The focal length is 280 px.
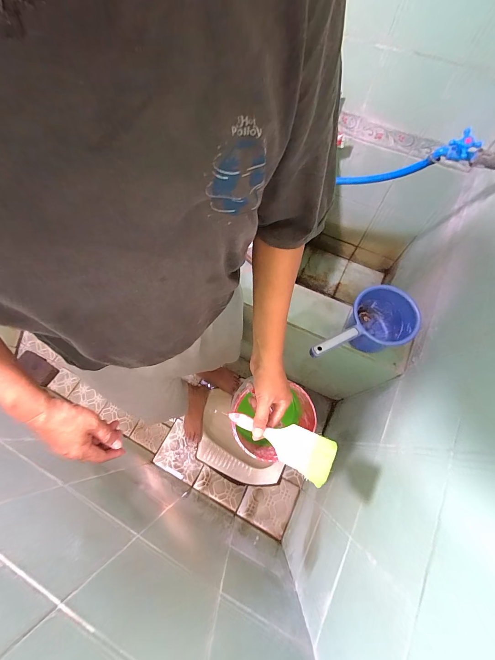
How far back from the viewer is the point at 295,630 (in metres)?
0.562

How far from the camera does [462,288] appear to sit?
2.066ft

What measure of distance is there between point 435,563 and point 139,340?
1.547 feet

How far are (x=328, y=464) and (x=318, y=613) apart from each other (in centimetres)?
42.0

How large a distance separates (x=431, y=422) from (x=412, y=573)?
239mm

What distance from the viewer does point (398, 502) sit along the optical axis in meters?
0.490

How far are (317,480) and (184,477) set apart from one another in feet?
3.126

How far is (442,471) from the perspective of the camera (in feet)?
1.376

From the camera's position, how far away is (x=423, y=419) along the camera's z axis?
0.545 meters

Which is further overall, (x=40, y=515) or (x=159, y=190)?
(x=40, y=515)

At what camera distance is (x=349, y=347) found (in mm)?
723

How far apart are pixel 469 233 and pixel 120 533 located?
1.082 m

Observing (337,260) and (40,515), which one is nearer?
(40,515)

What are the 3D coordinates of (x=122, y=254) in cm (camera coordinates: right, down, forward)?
(-10.4, -6.3, 23.3)

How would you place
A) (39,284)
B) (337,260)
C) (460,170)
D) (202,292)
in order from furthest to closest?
(337,260) → (460,170) → (202,292) → (39,284)

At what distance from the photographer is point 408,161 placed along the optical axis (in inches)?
41.00

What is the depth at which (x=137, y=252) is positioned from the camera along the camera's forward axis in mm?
236

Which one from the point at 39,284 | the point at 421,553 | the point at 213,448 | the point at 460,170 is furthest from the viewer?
the point at 213,448

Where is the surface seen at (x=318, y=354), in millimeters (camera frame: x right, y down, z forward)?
(146, 51, 576)

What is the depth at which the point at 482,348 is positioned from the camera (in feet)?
1.711

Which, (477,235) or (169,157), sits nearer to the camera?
(169,157)

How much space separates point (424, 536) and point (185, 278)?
474 mm

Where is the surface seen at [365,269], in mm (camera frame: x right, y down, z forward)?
(673, -348, 1590)
